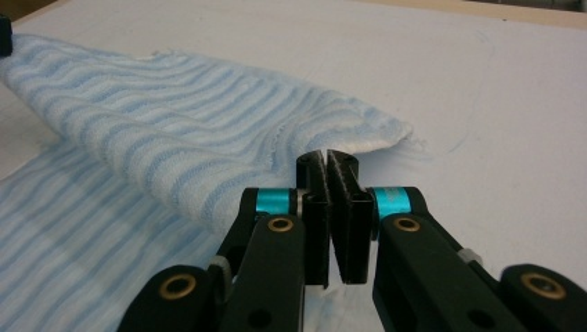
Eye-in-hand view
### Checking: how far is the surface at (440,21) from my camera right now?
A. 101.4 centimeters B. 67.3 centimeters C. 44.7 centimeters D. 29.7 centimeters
D.

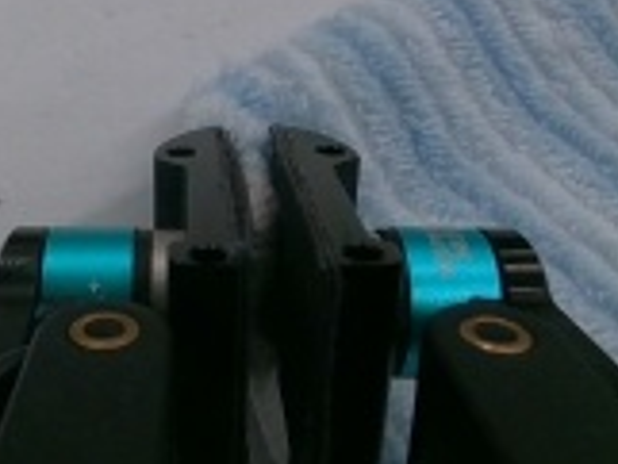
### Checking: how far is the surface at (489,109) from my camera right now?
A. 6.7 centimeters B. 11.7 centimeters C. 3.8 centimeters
B.

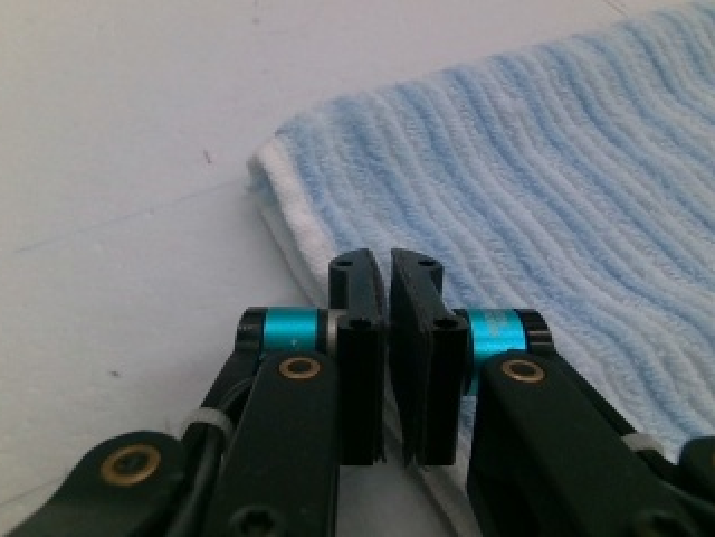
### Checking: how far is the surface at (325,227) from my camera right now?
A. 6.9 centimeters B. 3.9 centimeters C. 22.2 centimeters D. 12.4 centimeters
D.

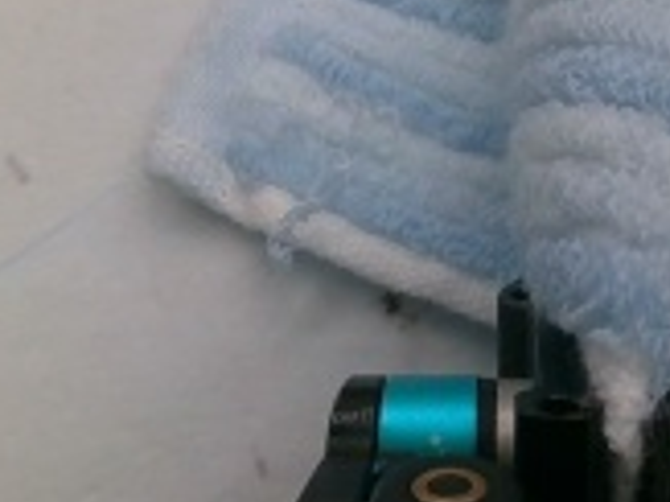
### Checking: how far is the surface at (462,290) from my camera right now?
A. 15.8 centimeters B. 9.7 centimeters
B.

